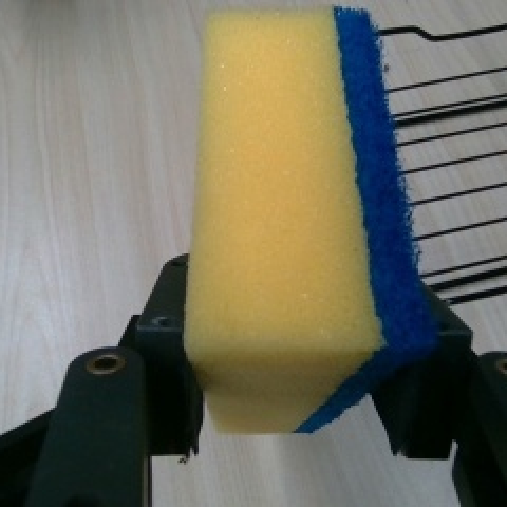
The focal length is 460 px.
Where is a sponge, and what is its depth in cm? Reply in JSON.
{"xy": [307, 311], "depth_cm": 6.1}
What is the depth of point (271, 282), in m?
0.063
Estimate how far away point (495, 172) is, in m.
0.269
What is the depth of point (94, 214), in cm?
25.8
